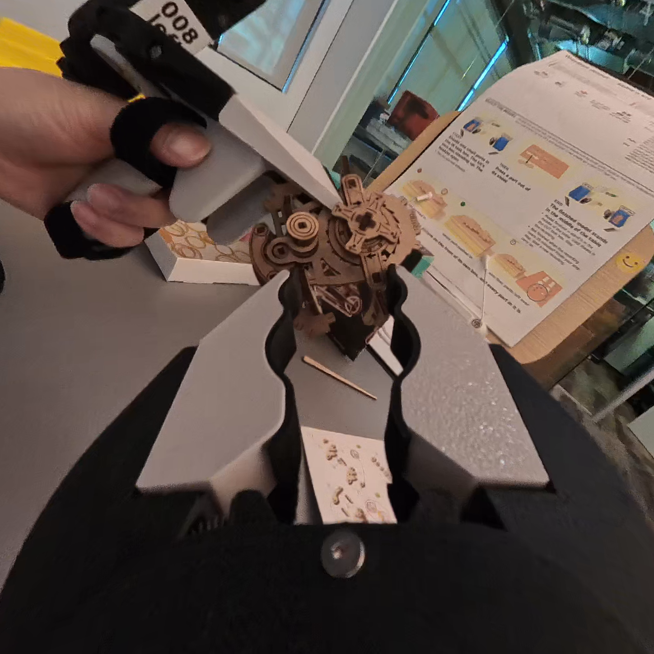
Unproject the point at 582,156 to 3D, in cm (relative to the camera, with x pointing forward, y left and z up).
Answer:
(42.4, -32.4, 21.6)

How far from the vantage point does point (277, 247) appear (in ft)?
0.504

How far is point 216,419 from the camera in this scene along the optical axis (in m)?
0.077

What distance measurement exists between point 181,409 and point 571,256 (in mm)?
474

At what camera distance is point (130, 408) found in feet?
0.265

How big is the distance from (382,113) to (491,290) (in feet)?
12.033

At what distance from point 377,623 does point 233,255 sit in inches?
20.43

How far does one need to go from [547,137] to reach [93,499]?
57.6 cm

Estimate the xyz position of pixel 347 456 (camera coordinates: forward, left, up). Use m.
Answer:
(0.358, -0.021, -0.122)

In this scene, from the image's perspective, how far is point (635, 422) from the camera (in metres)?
3.778

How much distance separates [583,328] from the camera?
2.292m

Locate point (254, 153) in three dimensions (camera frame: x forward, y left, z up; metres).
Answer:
(0.153, 0.031, 0.075)

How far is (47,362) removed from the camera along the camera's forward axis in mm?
276

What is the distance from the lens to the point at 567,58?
0.511 m

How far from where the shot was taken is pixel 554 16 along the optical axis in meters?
3.162

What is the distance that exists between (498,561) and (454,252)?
1.518ft

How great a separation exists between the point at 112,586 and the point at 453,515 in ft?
0.159

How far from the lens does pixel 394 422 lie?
0.075m
